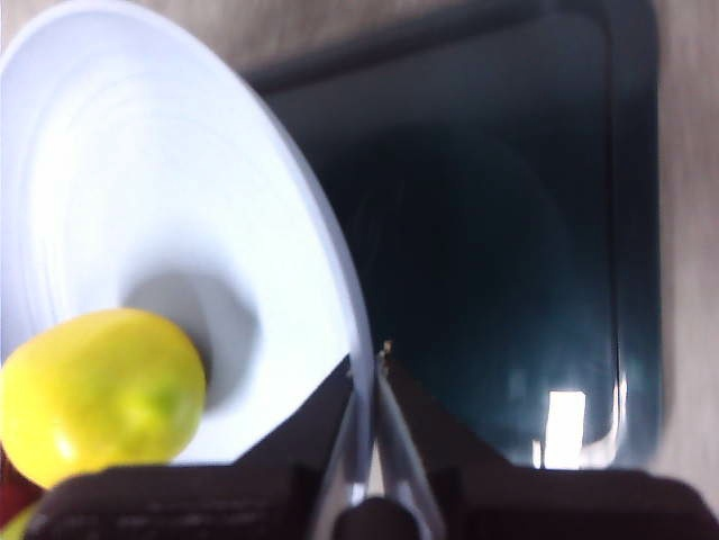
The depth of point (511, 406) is 7 inches.
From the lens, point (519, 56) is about 7 inches away.
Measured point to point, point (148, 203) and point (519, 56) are 5 inches apart.
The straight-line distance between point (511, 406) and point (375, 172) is 4 inches.
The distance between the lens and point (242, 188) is 6 inches.
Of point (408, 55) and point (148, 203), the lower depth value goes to point (148, 203).
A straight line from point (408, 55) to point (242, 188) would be 4 inches long.
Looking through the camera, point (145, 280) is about 7 inches away.
